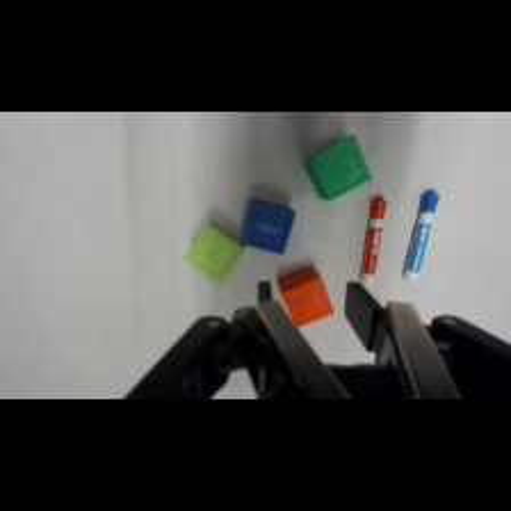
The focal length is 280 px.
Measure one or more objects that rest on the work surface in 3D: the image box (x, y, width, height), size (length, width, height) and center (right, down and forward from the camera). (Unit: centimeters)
1. orange cube: [278, 267, 57, 59]; [6.2, 5.6, 5.1]; [6.8, 5.4, 39.1] cm

